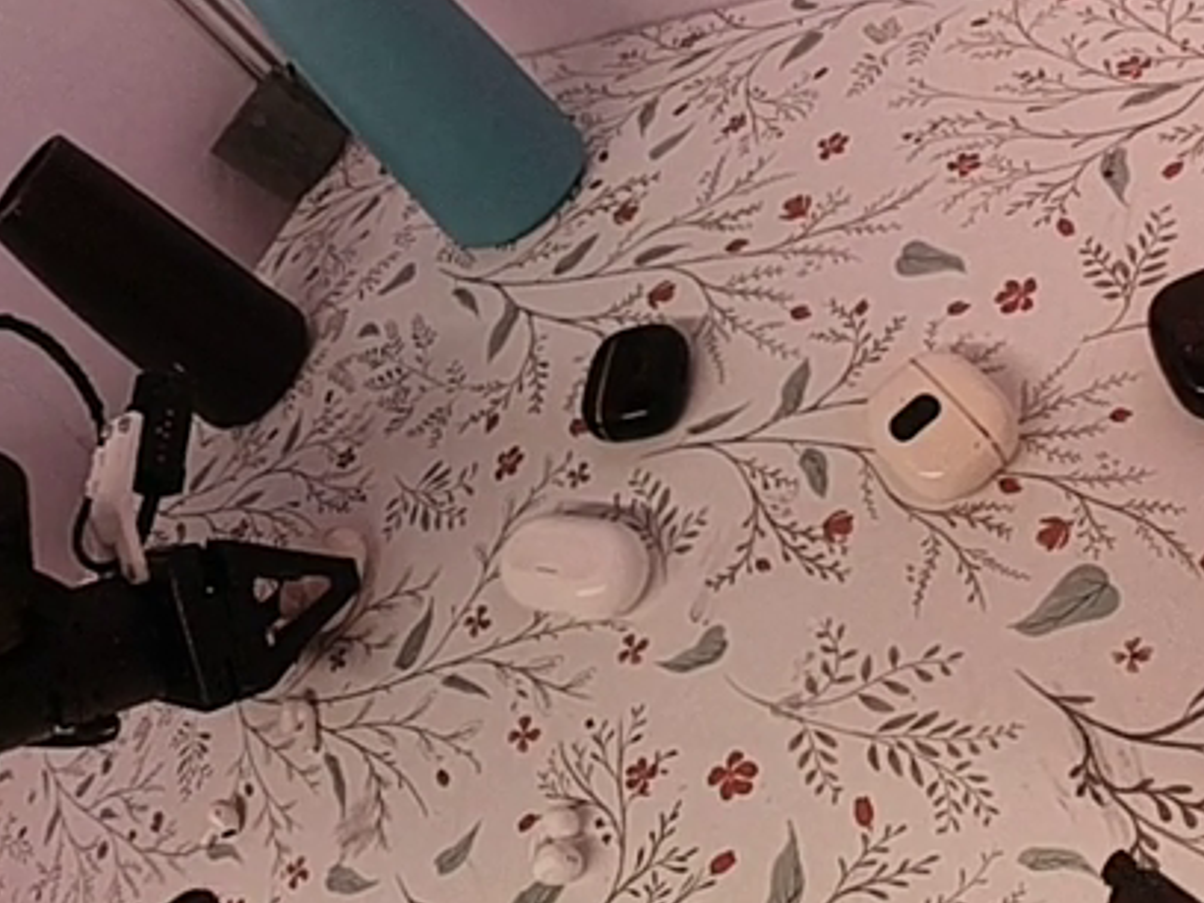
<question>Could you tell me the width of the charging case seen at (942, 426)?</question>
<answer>Around 4.7 cm</answer>
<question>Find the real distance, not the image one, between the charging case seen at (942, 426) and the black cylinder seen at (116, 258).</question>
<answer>Around 46.8 cm</answer>
